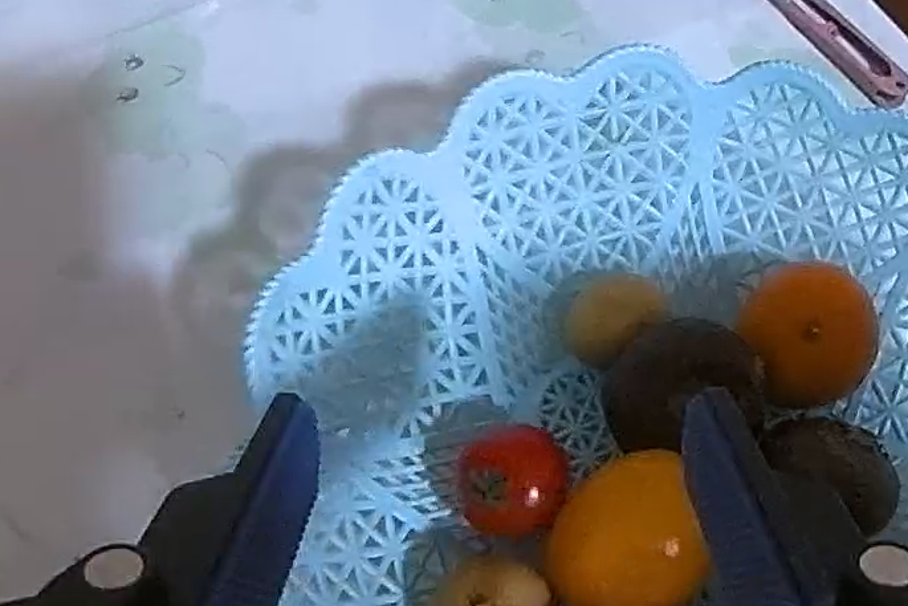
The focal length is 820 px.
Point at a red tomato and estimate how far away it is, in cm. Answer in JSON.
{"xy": [512, 470], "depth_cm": 17.9}
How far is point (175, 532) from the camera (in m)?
0.080
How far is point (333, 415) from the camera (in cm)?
17.7
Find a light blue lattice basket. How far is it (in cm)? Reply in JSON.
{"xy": [416, 326], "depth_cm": 20.2}
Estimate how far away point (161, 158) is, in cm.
25.2
